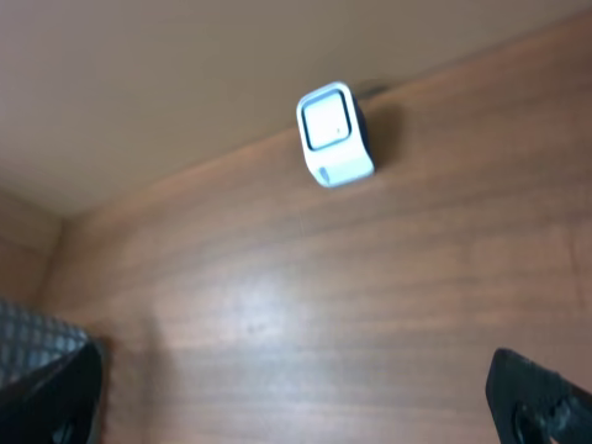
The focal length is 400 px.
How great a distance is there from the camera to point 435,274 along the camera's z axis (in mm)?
482

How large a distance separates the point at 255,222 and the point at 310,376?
0.906 ft

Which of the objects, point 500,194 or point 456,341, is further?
point 500,194

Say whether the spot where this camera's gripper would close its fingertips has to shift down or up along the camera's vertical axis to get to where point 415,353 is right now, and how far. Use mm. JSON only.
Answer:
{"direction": "down", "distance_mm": 115}

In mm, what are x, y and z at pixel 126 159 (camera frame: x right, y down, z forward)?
(-360, -132, 845)

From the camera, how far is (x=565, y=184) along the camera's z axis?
0.446 m

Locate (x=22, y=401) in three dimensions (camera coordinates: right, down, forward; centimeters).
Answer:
(-4.7, 3.1, 6.8)

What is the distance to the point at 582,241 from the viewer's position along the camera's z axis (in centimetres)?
41.3

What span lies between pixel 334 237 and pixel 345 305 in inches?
4.11

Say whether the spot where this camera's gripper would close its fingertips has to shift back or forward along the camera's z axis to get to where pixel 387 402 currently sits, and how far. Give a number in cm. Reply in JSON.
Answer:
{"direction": "forward", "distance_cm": 35.5}

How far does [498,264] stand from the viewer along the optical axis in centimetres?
44.8

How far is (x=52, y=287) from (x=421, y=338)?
0.898 meters

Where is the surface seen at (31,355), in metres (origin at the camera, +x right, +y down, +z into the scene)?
(-0.422, 0.213, 0.631)

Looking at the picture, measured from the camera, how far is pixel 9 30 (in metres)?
0.565

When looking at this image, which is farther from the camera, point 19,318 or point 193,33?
point 19,318

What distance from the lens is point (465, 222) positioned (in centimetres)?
48.9

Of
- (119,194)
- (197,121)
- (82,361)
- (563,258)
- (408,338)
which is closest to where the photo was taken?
(82,361)

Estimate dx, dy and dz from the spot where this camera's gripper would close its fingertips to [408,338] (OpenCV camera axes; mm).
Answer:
(132, 102, 373)

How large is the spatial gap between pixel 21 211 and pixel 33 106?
0.398 m

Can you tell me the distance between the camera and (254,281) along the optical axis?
63.0 cm

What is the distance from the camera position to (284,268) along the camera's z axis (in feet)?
2.003

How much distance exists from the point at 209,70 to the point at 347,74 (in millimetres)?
217

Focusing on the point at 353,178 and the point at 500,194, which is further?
the point at 353,178

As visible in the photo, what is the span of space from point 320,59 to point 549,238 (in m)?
0.393

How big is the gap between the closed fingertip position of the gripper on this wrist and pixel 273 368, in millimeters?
483

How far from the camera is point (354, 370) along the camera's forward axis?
19.12 inches

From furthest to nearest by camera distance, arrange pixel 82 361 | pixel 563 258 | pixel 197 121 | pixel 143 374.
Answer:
1. pixel 197 121
2. pixel 143 374
3. pixel 563 258
4. pixel 82 361
